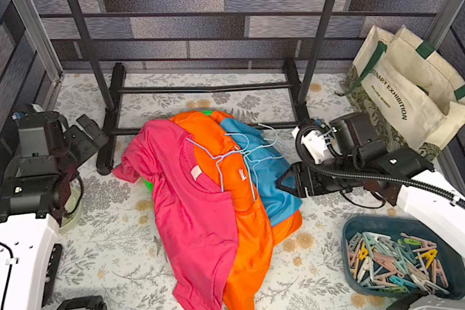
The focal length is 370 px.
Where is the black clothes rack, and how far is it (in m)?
(295, 89), 1.151 m
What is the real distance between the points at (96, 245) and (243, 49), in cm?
71.2
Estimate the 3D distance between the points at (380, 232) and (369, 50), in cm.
48.8
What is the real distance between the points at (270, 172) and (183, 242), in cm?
25.2
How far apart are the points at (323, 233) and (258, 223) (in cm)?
20.7
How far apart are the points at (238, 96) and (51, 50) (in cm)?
61.1
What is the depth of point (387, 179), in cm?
55.8
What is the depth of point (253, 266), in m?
0.761
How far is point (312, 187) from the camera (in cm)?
68.1
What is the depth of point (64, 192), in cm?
53.9
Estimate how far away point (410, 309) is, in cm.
64.8
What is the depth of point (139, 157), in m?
0.909
